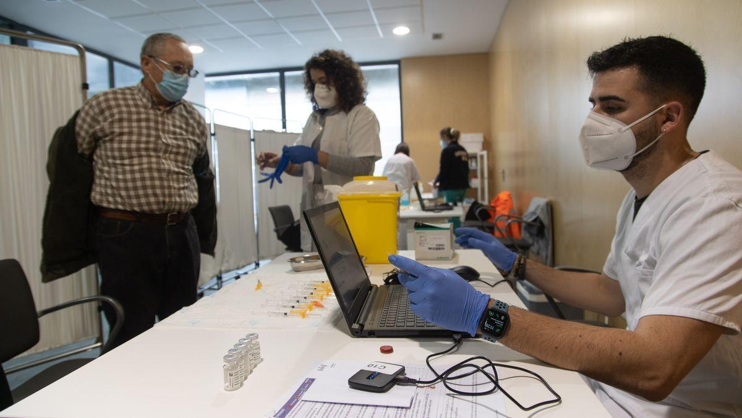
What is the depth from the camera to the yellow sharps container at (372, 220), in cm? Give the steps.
Opposite edges: (368, 176), (368, 264)
Actual size across the line of sight ≈ 33.7 cm
Apparent size = 264 − 176 = 88 px
Focal length ≈ 420 px
Distance from the camera = focal length × actual size ÷ apparent size = 420 × 33.7 ÷ 88 = 160.8 cm
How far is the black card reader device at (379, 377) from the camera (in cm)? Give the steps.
Opposite edges: (349, 377), (397, 381)
Actual size across the line of sight ≈ 8.0 cm
Apparent size = √((397 − 349)² + (381 − 377)²) = 48 px
Distance from the camera = focal length × actual size ÷ apparent size = 420 × 8.0 ÷ 48 = 70.0 cm
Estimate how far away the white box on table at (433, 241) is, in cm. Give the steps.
Opposite edges: (413, 241), (453, 241)
Actual size across the line of sight ≈ 15.5 cm
Apparent size = 453 − 413 = 40 px
Distance from the camera = focal length × actual size ÷ apparent size = 420 × 15.5 ÷ 40 = 162.8 cm
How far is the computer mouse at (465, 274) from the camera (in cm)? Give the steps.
Opposite edges: (450, 268), (479, 278)
Actual size across the line of sight ≈ 9.6 cm
Apparent size = √((479 − 450)² + (278 − 268)²) = 31 px
Distance from the camera = focal length × actual size ÷ apparent size = 420 × 9.6 ÷ 31 = 130.1 cm
